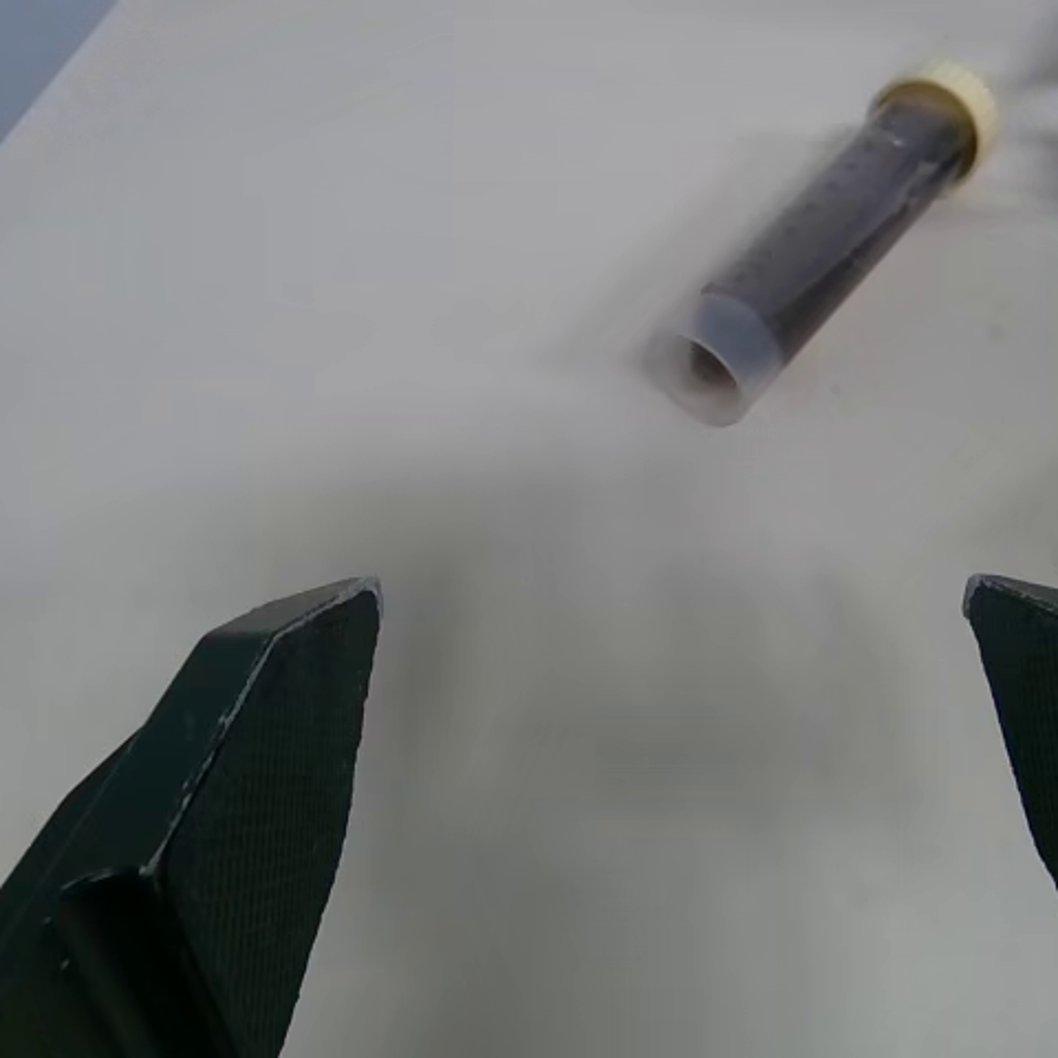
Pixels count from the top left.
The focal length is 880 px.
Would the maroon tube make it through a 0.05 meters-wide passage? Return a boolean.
true
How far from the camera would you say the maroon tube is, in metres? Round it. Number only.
0.19
